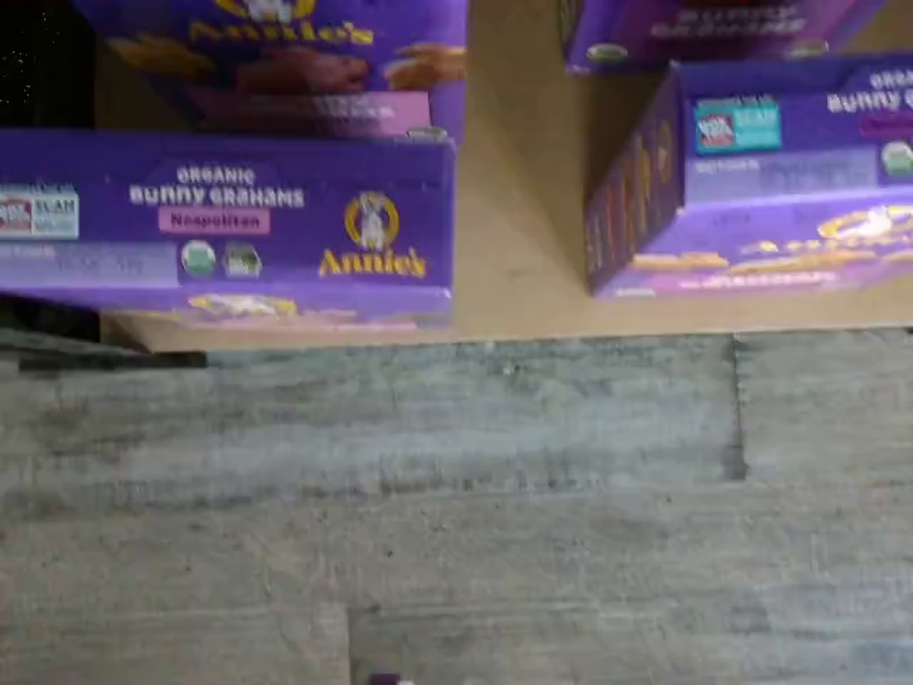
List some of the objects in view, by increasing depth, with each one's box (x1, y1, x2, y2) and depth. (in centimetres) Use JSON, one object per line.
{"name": "purple cracker box", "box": [0, 130, 455, 331], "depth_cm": 25.0}
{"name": "purple cracker box", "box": [586, 54, 913, 297], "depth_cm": 25.4}
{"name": "purple cracker box", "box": [76, 0, 468, 140], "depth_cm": 34.3}

